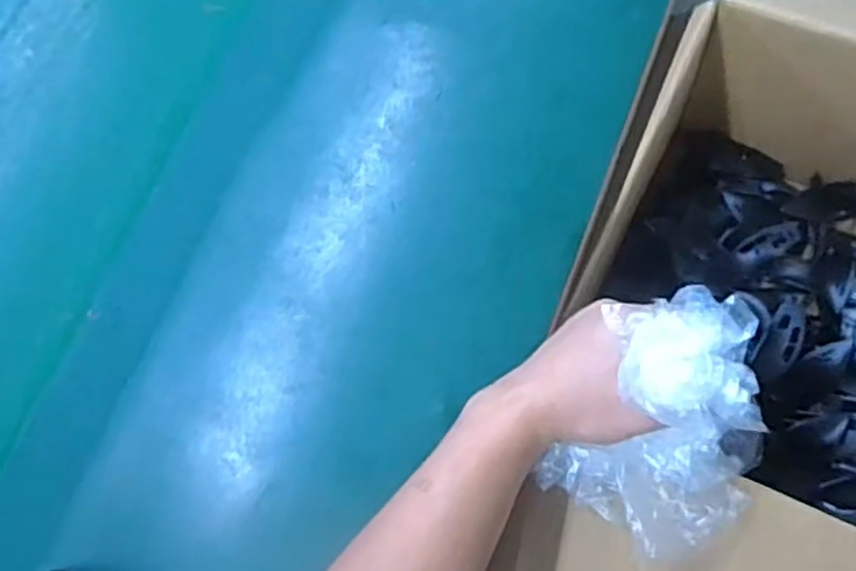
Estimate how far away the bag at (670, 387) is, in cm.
46.3
